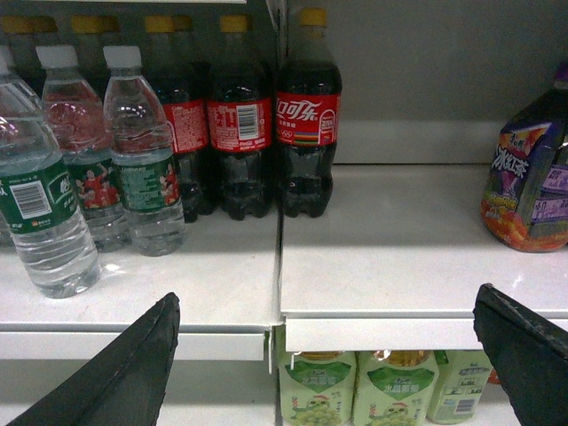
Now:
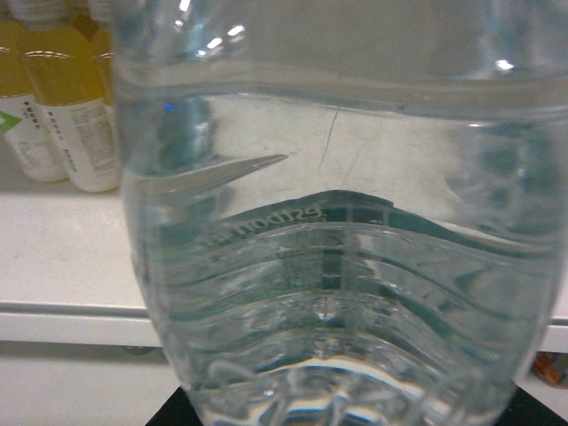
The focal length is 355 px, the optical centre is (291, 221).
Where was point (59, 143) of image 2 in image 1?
out of view
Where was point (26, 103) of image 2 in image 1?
out of view
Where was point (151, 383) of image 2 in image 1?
[9, 268]
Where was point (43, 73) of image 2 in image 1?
out of view
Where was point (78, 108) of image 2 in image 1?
out of view
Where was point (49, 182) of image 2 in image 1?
out of view
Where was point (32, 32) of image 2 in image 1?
out of view
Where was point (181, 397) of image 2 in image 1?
on the gripper
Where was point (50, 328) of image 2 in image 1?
out of view
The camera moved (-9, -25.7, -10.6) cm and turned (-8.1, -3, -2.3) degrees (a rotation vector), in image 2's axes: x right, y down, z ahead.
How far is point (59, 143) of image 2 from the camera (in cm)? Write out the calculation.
In image 1: out of view, so can't triangulate
Depth ≈ 34.2 cm
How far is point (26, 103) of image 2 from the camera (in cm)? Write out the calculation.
In image 1: out of view, so can't triangulate
Depth ≈ 34.0 cm
